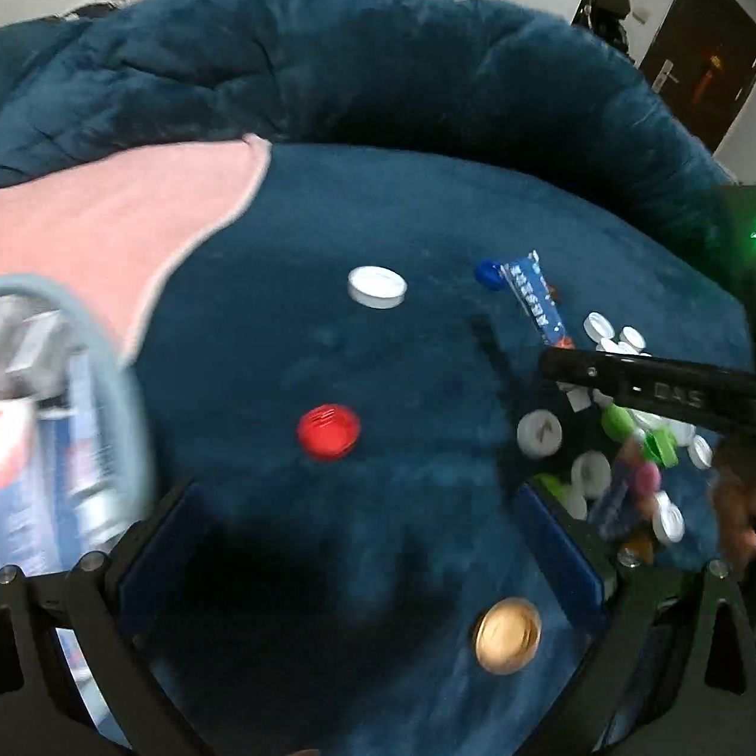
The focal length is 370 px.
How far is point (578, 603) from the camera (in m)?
0.06
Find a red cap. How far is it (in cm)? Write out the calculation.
Pixel: (328, 433)
Endpoints: (297, 432), (359, 432)
Size in the image = 359 − 297 = 62 px
Actual size ≈ 3.1 cm
Depth = focal length × actual size ÷ size in the image = 370 × 3.1 ÷ 62 = 18.5 cm
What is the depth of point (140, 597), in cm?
6.1
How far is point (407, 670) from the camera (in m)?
0.13
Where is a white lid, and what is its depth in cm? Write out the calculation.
Pixel: (374, 287)
Endpoints: (347, 280), (404, 294)
Size in the image = √((404 − 347)² + (294 − 280)²) = 59 px
Actual size ≈ 3.9 cm
Depth = focal length × actual size ÷ size in the image = 370 × 3.9 ÷ 59 = 24.5 cm
